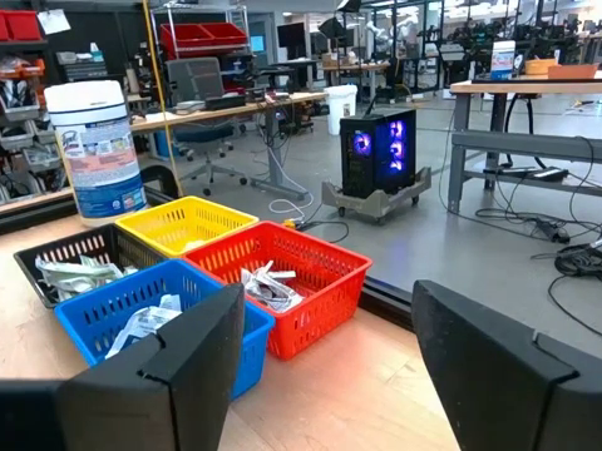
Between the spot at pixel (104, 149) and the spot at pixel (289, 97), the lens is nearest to the spot at pixel (104, 149).
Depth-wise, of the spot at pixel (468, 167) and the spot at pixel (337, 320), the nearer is the spot at pixel (337, 320).
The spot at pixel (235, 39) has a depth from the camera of 656 centimetres.
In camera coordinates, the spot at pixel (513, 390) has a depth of 7 centimetres.
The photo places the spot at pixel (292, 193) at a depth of 347 centimetres.
